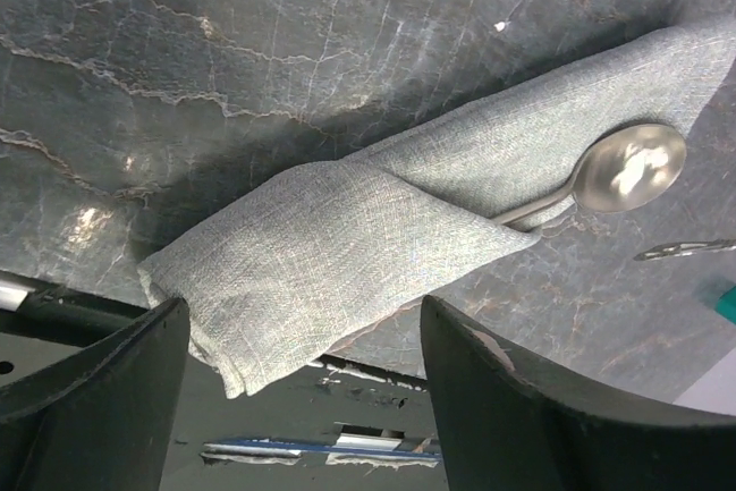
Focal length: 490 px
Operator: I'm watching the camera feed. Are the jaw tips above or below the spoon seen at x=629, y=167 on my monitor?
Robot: below
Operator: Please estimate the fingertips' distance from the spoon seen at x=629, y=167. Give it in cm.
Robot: 18.2 cm
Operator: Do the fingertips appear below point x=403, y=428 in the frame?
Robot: no
